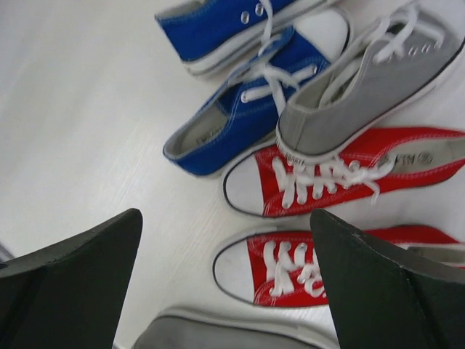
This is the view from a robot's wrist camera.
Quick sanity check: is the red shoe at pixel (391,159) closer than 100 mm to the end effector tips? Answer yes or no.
No.
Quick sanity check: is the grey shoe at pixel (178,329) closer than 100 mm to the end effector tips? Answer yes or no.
No.
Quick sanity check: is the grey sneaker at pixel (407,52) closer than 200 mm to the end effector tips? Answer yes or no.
No.
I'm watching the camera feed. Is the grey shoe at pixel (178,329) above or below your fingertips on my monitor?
Below.
